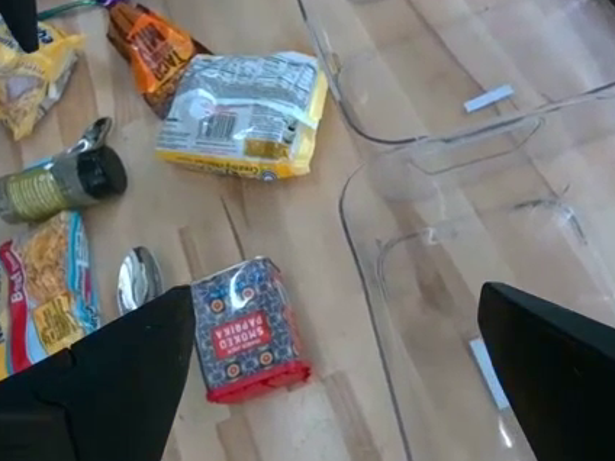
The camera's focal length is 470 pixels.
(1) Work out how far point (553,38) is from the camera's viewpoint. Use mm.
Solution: 385 mm
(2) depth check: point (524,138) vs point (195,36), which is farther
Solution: point (195,36)
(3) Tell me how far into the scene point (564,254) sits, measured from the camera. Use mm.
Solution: 324 mm
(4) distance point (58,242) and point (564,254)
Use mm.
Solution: 376 mm
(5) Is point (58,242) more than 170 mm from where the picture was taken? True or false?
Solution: true
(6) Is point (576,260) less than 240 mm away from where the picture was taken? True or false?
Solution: false
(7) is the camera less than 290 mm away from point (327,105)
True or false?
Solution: false
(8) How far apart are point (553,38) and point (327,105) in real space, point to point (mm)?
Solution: 192 mm
